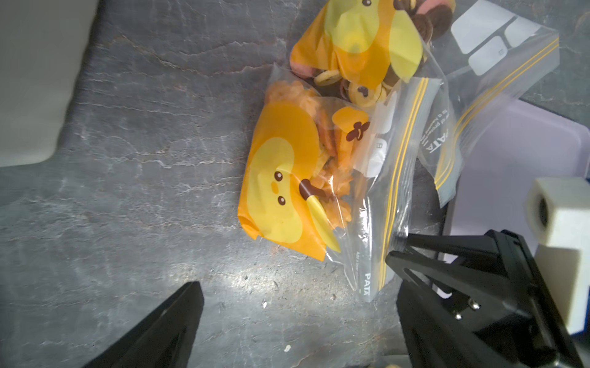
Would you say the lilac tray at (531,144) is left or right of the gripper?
Right.

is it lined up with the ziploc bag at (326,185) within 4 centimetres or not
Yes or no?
Yes.

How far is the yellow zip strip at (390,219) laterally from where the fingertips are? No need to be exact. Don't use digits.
Right eight centimetres.

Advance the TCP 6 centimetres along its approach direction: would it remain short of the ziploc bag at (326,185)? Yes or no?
Yes.

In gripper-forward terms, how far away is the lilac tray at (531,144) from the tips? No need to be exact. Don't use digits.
Twenty-three centimetres.

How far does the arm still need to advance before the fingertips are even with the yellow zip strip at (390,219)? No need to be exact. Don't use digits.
Eight centimetres.

